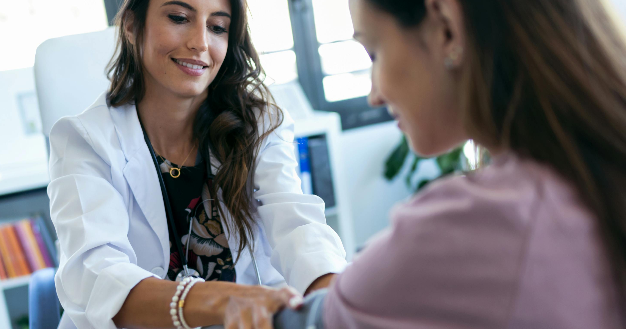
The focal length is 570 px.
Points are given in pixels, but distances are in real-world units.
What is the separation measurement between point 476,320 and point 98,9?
8.73 ft

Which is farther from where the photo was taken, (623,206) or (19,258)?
(19,258)

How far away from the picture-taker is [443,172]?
2.96m

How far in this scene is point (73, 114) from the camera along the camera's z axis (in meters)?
1.51

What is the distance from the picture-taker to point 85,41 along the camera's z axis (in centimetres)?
154

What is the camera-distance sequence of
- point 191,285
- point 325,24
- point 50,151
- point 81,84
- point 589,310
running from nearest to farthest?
point 589,310
point 191,285
point 50,151
point 81,84
point 325,24

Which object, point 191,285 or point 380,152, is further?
point 380,152

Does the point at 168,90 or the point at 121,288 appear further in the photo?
the point at 168,90

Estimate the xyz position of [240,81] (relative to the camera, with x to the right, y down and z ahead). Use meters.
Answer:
(-0.19, -0.22, 1.49)

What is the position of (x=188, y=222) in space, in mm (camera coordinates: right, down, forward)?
(-296, 137, 1344)

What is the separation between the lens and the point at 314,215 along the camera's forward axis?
4.16ft

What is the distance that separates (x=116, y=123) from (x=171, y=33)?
25 cm

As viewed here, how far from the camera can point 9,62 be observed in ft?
8.39

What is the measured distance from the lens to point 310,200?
1295mm

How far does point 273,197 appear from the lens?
1.31 meters

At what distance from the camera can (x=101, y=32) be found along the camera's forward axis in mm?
1574

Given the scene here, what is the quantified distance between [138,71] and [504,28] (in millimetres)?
1082

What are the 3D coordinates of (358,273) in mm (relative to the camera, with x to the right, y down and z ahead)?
(43, 104, 553)

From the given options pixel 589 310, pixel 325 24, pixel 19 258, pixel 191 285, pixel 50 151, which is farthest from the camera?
pixel 325 24

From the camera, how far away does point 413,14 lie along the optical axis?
23.2 inches

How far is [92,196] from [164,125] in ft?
1.00

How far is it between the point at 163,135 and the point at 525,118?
106cm

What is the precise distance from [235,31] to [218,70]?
11cm
